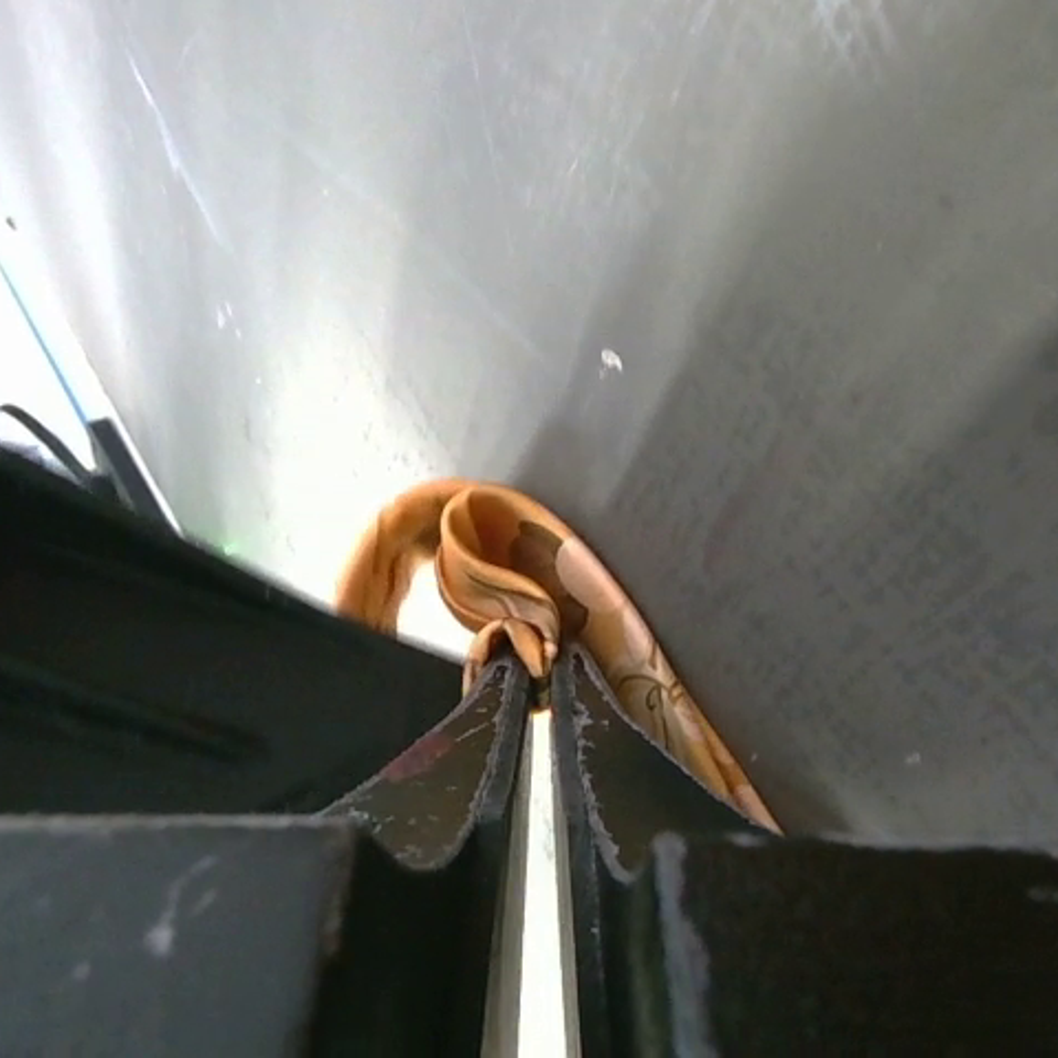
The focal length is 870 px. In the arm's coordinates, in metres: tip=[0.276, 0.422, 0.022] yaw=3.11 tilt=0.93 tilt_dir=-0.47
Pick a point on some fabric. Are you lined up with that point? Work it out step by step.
Fabric: pixel (519, 578)
Where the gripper would land if it went straight down: (574, 638)
Error right in the picture ≈ -0.004 m
Error up in the picture ≈ 0.014 m
Picture right, in the arm's axes = (cos(yaw), sin(yaw)) = (cos(3.11), sin(3.11)) = (-1.000, 0.032)
Picture up, in the arm's axes = (-sin(yaw), cos(yaw)) = (-0.032, -1.000)
Move = error right * picture right + error up * picture up = -0.004 * (-1.000, 0.032) + 0.014 * (-0.032, -1.000) = (0.004, -0.014) m
Target = tip + move = (0.276, 0.422) + (0.004, -0.014) = (0.280, 0.408) m
Length of the move = sqrt(0.004^2 + (-0.014)^2) = 0.015 m
Lined up (within 0.02 m)? 0.015 < 0.02, so yes
